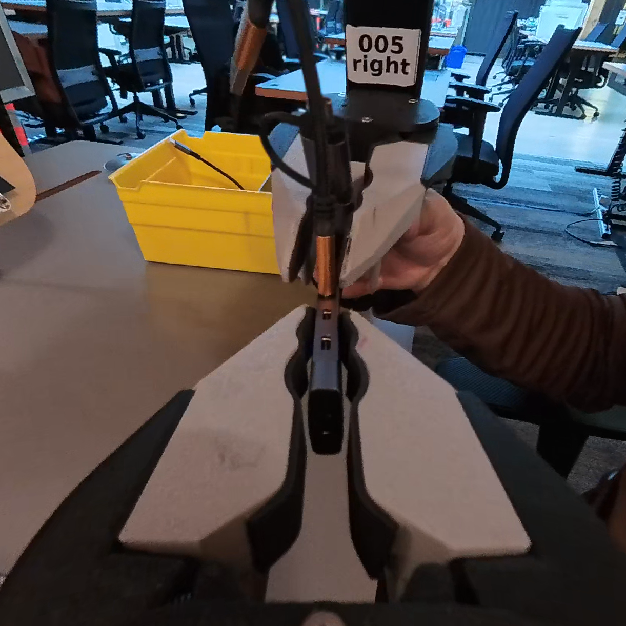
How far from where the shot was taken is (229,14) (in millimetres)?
2255

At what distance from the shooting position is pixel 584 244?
240.9 cm

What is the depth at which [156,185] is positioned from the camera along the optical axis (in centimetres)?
44.6

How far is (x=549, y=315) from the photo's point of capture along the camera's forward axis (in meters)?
0.349

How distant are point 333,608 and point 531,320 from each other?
351mm

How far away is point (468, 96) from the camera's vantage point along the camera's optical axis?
2.203 metres

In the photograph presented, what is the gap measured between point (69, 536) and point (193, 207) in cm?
43.0

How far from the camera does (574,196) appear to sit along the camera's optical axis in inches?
121.47

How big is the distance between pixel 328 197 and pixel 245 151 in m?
0.528

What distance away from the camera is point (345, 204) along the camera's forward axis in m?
0.144

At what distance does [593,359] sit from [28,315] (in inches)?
21.18

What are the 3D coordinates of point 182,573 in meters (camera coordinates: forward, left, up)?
(0.058, 0.019, -0.038)

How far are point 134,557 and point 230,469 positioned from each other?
0.066ft

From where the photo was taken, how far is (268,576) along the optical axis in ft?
0.750

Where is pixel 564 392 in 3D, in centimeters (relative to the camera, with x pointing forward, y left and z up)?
(37.3, -23.6, -7.5)

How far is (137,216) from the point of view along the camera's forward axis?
47.5 cm

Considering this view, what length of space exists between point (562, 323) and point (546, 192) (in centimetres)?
329.7

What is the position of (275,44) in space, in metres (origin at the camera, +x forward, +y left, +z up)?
(2.131, 0.176, 1.281)
